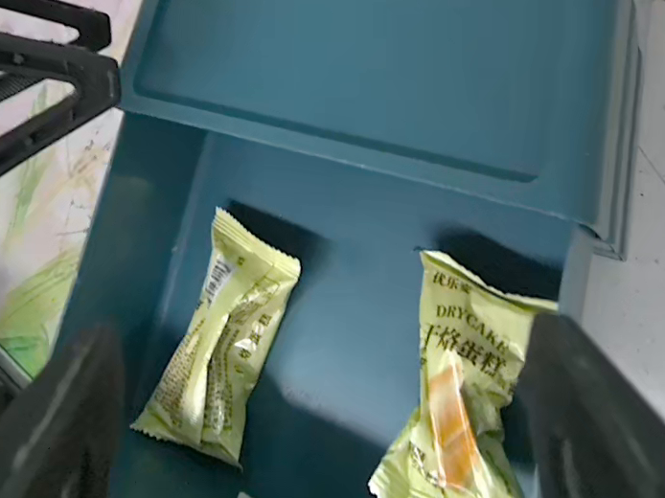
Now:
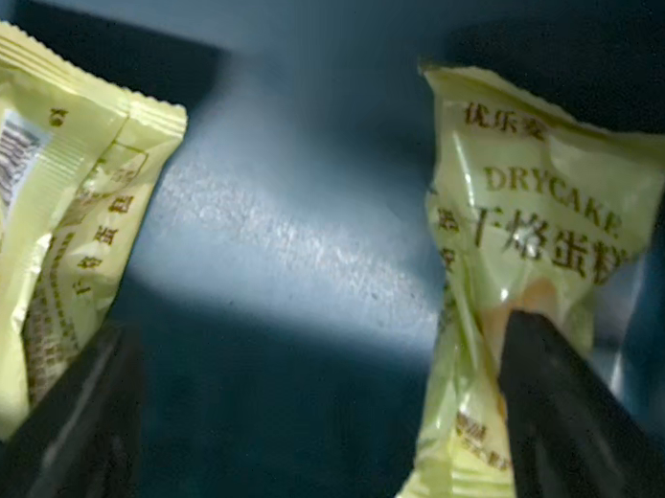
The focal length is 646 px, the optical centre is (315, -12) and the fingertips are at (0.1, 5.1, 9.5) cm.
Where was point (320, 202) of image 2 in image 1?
[364, 329]
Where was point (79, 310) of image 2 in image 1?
[235, 381]
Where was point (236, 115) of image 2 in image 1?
[328, 275]
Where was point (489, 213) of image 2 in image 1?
[434, 327]
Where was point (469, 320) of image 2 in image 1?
[422, 390]
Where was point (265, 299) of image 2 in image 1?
[330, 382]
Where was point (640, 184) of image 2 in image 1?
[517, 324]
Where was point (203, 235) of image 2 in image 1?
[305, 343]
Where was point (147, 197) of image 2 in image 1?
[279, 319]
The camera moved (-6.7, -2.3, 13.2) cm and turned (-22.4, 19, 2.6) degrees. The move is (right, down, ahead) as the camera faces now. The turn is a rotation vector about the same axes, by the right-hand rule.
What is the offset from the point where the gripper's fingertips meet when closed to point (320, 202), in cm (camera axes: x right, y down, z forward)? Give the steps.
Match in image 1: (364, 329)
Lens distortion: small
Without the rotation = (364, 329) rotated by (22.4, -19, -2.6) degrees = (159, 55)
Parallax in x = 159 - 320 = -161 px
Pixels from centre = 159 - 315 = -156 px
Depth = (focal length * move right - pixels from centre * move ahead) / parallax = (646 * (-6.7) - (-156) * 13.2) / (-161) = (-4328.2 - (-2059.2)) / (-161) = -2269 / (-161) = 14.1 cm
Right of the camera ≈ 0.1 cm
Down from the camera ≈ 4.4 cm
Offset = (right, down, depth) - fingertips = (0.1, 4.4, 14.1) - (0.1, 5.1, 9.5) = (0.0, -0.7, 4.6) cm
Would closing now pinch that exact spot? no
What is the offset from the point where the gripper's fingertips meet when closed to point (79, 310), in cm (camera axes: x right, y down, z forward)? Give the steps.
Match in image 1: (235, 381)
Lens distortion: small, but non-square pixels can throw off triangulation
Depth by eye ≈ 14.2 cm
Right of the camera ≈ -5.2 cm
Down from the camera ≈ 6.6 cm
Offset = (right, down, depth) - fingertips = (-5.2, 6.6, 14.2) - (0.1, 5.1, 9.5) = (-5.3, 1.5, 4.7) cm
Would closing now pinch that exact spot? no
